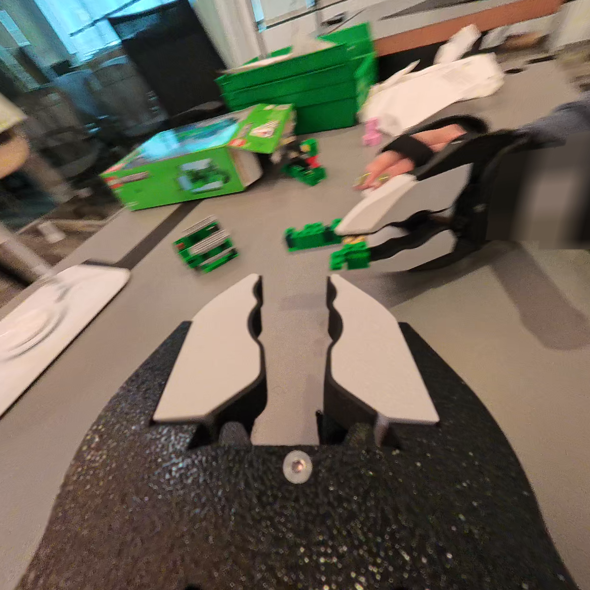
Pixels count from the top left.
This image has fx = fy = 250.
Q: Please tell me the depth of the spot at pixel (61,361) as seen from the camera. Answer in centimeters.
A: 27.4cm
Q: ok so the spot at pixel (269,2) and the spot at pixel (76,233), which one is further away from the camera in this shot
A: the spot at pixel (269,2)
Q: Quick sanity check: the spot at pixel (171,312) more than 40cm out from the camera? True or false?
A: false
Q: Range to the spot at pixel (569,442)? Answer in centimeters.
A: 13.6cm
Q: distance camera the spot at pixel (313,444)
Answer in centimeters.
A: 16.6cm
